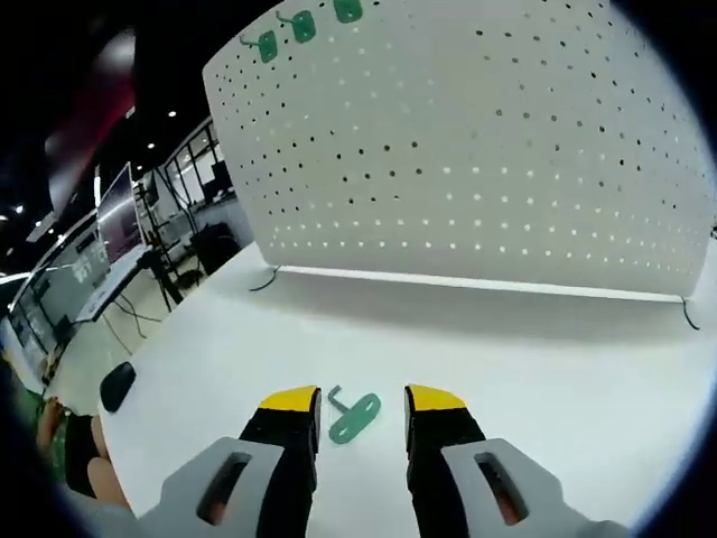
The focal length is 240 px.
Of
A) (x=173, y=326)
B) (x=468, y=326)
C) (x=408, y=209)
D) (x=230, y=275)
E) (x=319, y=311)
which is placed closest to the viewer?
(x=468, y=326)

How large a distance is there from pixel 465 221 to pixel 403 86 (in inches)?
5.32

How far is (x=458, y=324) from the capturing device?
0.204 m

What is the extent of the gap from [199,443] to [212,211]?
2608 mm

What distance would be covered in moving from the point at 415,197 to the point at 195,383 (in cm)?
31.0

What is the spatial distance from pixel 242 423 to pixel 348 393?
10.1 cm

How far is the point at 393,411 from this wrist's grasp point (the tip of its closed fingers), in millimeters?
49

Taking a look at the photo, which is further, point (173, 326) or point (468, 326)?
point (173, 326)

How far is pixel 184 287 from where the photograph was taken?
2378 millimetres

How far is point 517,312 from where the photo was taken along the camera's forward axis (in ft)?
0.635

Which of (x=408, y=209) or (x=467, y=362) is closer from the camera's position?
(x=467, y=362)

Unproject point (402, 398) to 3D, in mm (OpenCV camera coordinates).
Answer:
(30, 90, 159)

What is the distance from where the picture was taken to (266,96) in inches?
7.65

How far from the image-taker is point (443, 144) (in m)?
0.169

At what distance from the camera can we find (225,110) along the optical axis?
0.220 m

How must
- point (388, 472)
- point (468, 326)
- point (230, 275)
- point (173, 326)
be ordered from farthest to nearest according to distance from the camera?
point (230, 275), point (173, 326), point (468, 326), point (388, 472)

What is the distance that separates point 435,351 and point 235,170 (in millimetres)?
338

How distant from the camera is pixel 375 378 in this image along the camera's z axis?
7.03 inches

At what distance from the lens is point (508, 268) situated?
0.210 meters

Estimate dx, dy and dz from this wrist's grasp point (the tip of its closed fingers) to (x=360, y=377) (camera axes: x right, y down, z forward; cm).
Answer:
(-1.3, 2.7, 5.5)

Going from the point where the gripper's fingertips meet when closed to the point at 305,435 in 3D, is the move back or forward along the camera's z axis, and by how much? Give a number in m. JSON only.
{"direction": "back", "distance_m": 0.065}

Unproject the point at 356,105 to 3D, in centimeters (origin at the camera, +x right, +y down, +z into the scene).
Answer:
(-0.5, -15.6, 17.5)

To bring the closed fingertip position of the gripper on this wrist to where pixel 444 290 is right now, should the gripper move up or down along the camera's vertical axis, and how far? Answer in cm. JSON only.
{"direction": "up", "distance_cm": 4.1}

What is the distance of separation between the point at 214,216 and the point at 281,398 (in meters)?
2.687

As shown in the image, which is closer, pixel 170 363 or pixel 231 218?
pixel 170 363

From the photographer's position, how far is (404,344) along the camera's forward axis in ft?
0.660

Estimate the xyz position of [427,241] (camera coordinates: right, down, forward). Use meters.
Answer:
(0.066, -0.036, 0.234)
